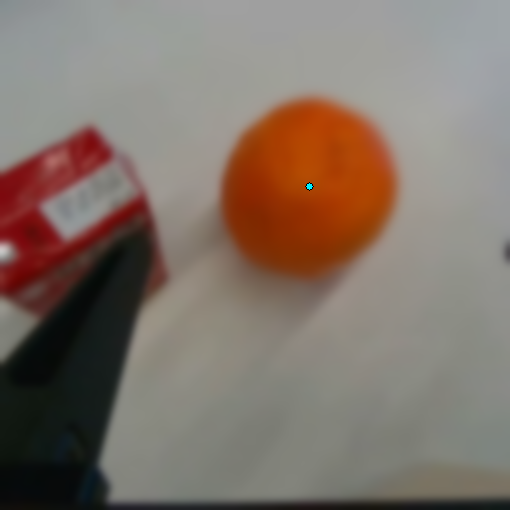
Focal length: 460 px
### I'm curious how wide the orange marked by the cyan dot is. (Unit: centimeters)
7.5

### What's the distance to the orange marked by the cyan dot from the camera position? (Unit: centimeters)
17.0

